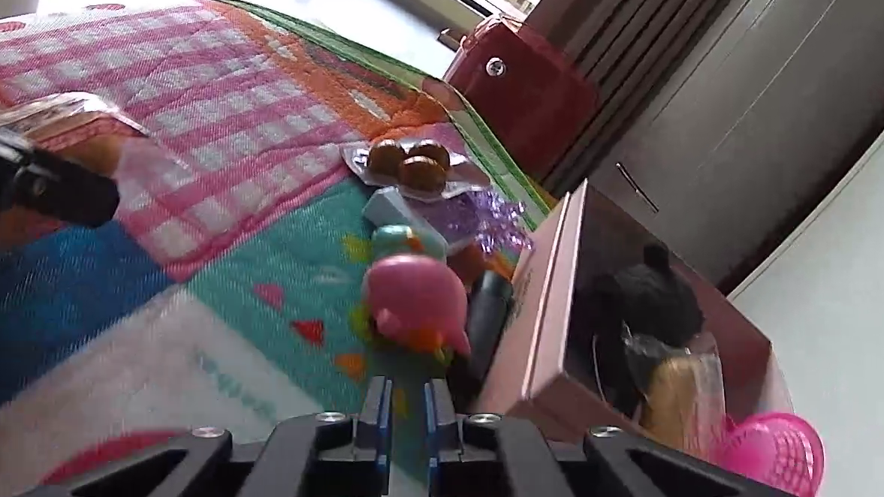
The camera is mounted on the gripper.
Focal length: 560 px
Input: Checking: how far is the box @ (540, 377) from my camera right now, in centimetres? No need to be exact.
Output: 20 centimetres
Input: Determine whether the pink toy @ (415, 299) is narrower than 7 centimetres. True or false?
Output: true
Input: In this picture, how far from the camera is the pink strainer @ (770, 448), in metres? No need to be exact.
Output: 0.26 metres
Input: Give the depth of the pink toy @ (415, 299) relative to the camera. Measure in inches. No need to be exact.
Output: 9 inches
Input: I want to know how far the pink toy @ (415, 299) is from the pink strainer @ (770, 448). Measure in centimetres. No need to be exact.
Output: 22 centimetres
